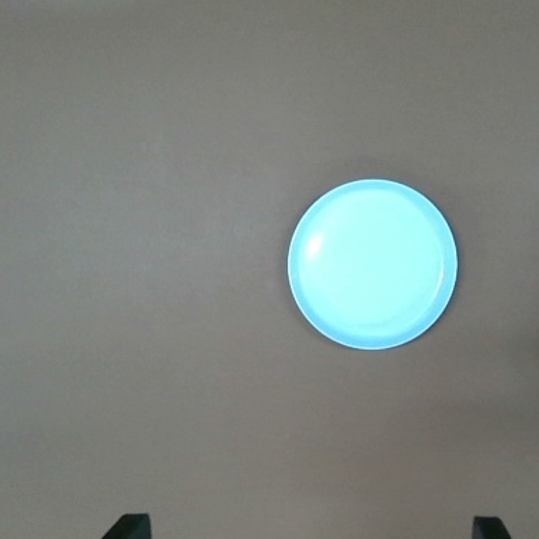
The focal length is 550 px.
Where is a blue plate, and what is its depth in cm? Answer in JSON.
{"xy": [374, 247], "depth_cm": 60.7}
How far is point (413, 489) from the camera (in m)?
0.647
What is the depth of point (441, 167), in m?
0.600
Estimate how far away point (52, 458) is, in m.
0.662
